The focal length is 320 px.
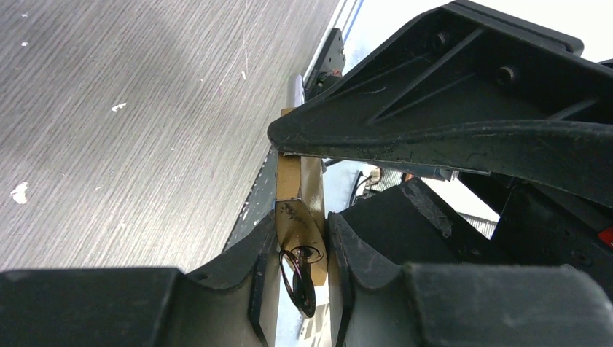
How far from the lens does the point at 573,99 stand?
0.272 feet

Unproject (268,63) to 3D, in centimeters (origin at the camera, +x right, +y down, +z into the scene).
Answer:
(-3.8, -11.0, 31.7)

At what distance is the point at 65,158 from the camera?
0.534ft

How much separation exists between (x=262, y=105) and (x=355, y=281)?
0.926ft

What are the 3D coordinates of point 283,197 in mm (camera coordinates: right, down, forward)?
(-8, 8, 106)

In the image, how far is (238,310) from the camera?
2.28 inches

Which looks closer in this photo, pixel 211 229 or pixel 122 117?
pixel 122 117

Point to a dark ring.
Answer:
[299,280]

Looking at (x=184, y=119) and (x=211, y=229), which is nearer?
(x=184, y=119)

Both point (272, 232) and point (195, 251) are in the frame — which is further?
point (195, 251)

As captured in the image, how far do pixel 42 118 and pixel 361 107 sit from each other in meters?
0.150

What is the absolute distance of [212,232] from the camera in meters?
0.297

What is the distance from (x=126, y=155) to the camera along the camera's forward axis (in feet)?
0.640

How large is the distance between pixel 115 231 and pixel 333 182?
462mm

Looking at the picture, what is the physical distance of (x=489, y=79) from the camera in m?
0.103

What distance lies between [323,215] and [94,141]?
0.456 feet

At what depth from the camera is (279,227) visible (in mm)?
114

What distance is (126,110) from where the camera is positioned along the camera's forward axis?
18.8 centimetres
